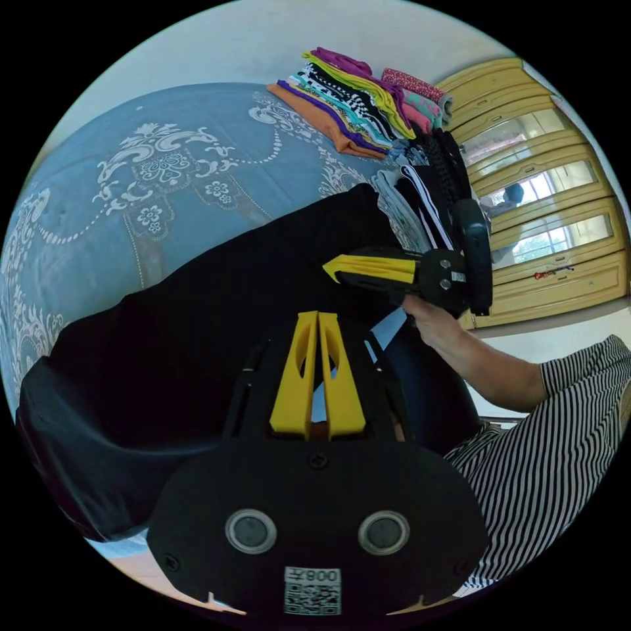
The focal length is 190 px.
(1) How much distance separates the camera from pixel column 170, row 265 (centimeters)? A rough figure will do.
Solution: Roughly 21 cm from the viewpoint.
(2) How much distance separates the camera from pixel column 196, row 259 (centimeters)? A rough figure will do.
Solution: Roughly 22 cm from the viewpoint.
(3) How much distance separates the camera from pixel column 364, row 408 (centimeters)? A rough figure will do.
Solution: Roughly 7 cm from the viewpoint.
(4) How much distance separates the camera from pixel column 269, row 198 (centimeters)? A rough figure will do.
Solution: Roughly 30 cm from the viewpoint.
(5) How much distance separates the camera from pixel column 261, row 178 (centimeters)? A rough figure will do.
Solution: Roughly 30 cm from the viewpoint.
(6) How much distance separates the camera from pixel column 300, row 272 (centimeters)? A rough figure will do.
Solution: Roughly 29 cm from the viewpoint.
